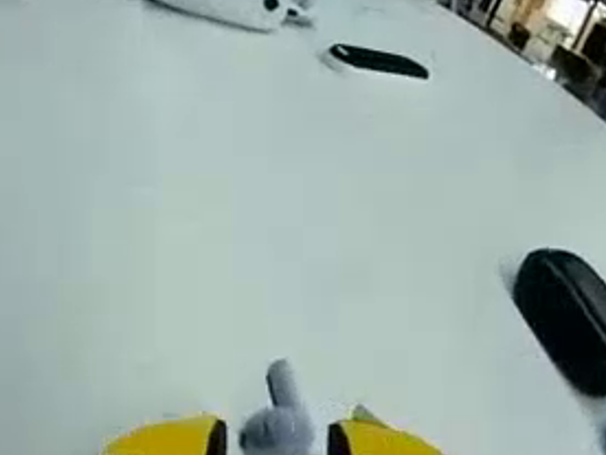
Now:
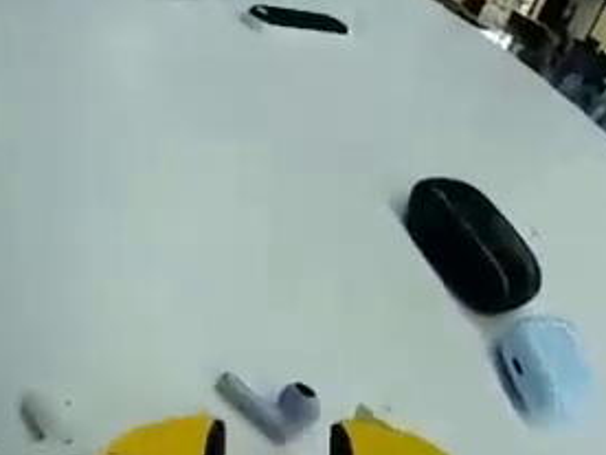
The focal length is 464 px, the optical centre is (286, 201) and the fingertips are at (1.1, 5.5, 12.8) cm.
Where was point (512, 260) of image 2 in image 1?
out of view
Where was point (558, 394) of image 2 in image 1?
out of view
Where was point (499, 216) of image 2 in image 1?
out of view
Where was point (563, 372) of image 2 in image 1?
out of view
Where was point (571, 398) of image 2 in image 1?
out of view
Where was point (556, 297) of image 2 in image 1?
out of view
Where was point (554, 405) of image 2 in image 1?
out of view
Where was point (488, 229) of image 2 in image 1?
[601, 308]
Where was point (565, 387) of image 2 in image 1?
out of view
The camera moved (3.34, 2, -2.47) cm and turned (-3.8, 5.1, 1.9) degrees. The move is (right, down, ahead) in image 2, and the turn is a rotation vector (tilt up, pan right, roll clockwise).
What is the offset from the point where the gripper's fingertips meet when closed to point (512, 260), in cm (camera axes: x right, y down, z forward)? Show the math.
Same point in image 1: out of view, so can't triangulate
Estimated depth ≈ 21.7 cm
Right of the camera ≈ 11.6 cm
Down from the camera ≈ 3.0 cm
From the fingertips = (right, down, depth) − fingertips = (11.6, 3.0, 21.7) − (1.1, 5.5, 12.8) = (10.5, -2.5, 8.9) cm
Between the fingers? no
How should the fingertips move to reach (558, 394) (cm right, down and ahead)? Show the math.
Same point in image 1: out of view, so can't triangulate
Estimated depth ≈ 16.7 cm
Right of the camera ≈ 12.1 cm
Down from the camera ≈ 8.6 cm
From the fingertips = (right, down, depth) − fingertips = (12.1, 8.6, 16.7) − (1.1, 5.5, 12.8) = (11.0, 3.1, 3.9) cm
Between the fingers? no
